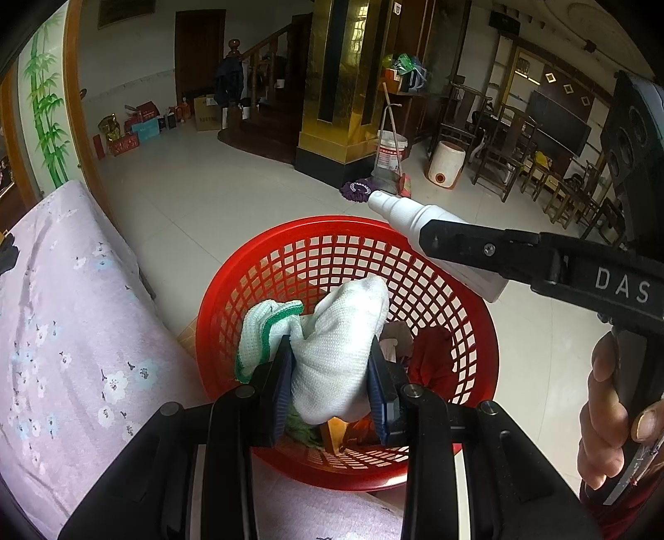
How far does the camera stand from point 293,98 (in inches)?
92.16

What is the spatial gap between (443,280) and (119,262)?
332 millimetres

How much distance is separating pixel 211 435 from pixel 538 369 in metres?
1.529

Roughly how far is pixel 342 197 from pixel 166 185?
147.8cm

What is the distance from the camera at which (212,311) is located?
0.145 m

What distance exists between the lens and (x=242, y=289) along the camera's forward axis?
0.179 metres

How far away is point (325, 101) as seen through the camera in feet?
4.726

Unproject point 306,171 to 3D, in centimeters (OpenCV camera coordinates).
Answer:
(-19.0, -81.8, 188.8)

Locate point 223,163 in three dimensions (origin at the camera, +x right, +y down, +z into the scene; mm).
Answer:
(-971, -1017, 2006)

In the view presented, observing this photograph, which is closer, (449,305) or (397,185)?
(449,305)

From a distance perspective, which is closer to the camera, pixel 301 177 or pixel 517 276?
pixel 517 276

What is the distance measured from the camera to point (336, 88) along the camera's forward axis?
133.8 cm

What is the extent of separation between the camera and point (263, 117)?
7.594ft

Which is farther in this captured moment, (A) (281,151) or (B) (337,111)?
(A) (281,151)

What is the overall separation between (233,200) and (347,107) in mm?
989

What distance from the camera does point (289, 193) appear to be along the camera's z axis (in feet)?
5.619

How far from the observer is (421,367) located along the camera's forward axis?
0.170 m
